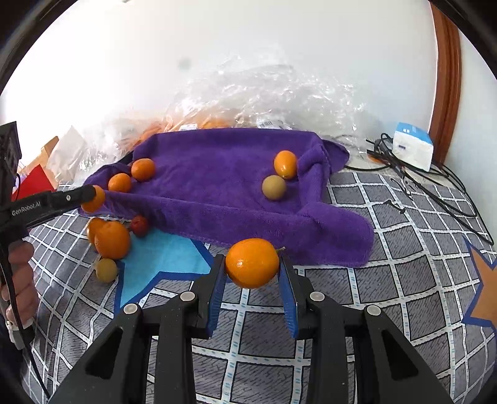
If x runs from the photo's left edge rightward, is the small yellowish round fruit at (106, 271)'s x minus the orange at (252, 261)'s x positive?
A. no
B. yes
A
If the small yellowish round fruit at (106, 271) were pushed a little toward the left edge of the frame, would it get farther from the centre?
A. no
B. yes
B
